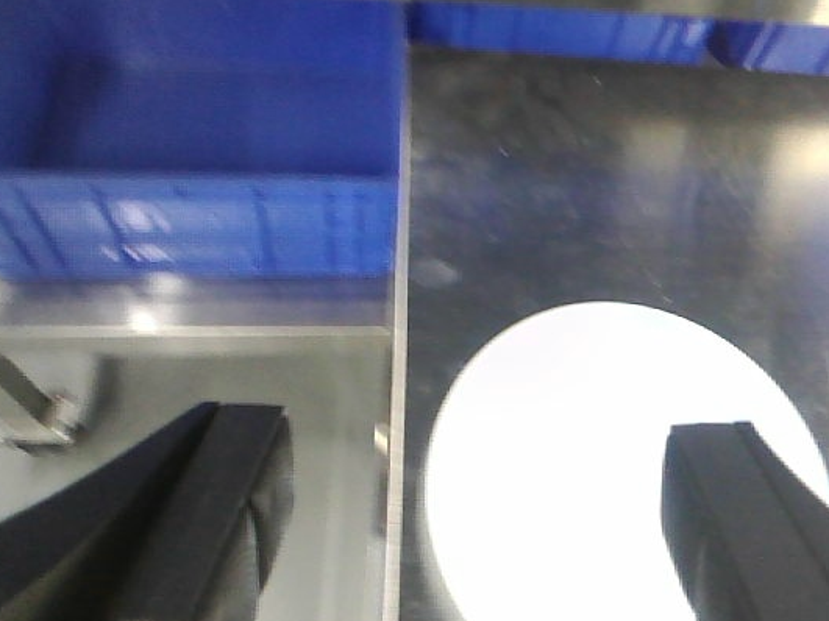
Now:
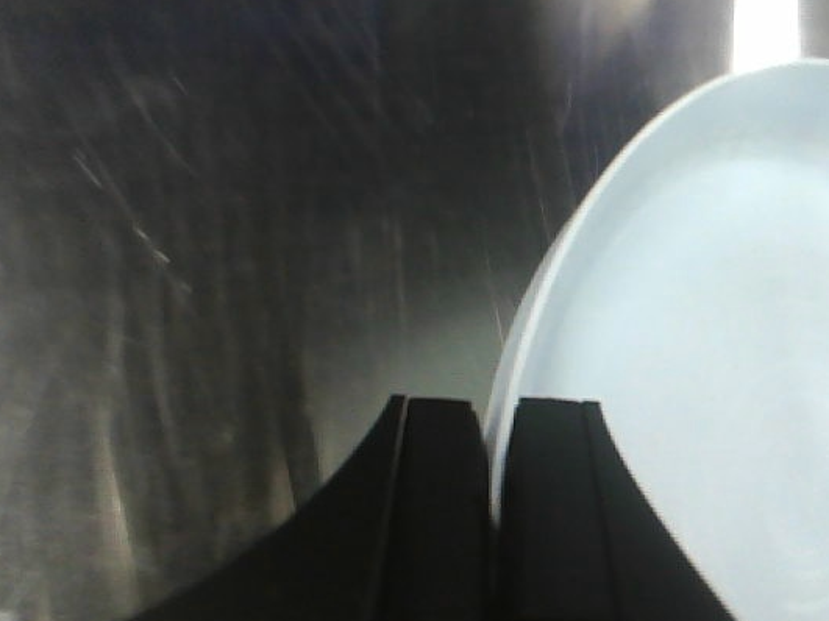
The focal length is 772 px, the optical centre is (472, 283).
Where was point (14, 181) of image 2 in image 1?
[600, 231]
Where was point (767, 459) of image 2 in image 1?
out of view
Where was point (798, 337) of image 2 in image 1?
out of view
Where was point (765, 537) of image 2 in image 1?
out of view
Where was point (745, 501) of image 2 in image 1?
out of view
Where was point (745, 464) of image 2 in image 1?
out of view
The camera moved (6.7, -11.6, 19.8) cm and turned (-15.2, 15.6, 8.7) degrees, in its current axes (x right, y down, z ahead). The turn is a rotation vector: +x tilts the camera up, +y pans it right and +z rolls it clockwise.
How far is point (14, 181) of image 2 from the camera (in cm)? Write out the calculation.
In image 1: (600, 231)
Lens distortion: small
Without the rotation = (600, 231) rotated by (15.2, -15.6, -8.7) degrees = (363, 13)
Shift in x = 363 - 14 = 349 px
Pixels from centre = 363 - 472 = -109 px
Depth = (focal length · move right - pixels from centre · move ahead) / shift = (772 · 6.7 - (-109) · 19.8) / 349 = (5172.4 - (-2158.2)) / 349 = 7330.6 / 349 = 21.0 cm
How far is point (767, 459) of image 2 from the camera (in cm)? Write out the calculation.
In image 1: out of view, so can't triangulate
Depth ≈ 16.6 cm
